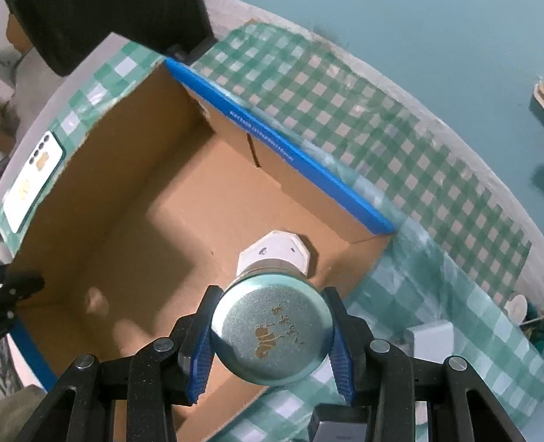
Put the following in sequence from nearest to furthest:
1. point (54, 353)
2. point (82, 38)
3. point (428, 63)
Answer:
point (54, 353) < point (428, 63) < point (82, 38)

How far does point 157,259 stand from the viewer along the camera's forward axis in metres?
0.268

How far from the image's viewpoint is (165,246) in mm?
270

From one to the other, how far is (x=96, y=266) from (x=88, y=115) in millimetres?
217

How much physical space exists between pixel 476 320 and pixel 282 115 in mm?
616

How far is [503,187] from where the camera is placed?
537mm

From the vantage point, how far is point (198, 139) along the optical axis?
0.941 feet

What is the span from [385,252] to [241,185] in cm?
16.4

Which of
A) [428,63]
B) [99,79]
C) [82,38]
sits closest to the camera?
[99,79]

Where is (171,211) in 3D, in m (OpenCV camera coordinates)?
(-0.107, -0.010, 0.275)

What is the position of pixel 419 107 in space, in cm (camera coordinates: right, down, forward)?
(38.4, -29.6, 59.0)

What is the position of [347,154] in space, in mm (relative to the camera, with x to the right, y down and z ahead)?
(179, -158, 617)

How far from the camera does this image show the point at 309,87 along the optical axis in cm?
66.5

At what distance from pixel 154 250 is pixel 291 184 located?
159 millimetres

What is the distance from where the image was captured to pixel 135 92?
0.186 meters

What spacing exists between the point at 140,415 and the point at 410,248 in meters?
0.278

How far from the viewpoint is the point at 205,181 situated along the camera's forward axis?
27.9 centimetres

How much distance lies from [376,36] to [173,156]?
554mm

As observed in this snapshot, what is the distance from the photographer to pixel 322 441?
0.198 m

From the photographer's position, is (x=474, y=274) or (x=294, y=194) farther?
(x=474, y=274)

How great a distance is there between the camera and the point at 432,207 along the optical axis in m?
0.599

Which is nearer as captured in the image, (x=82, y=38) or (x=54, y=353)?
(x=54, y=353)

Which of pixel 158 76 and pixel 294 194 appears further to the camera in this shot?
pixel 294 194
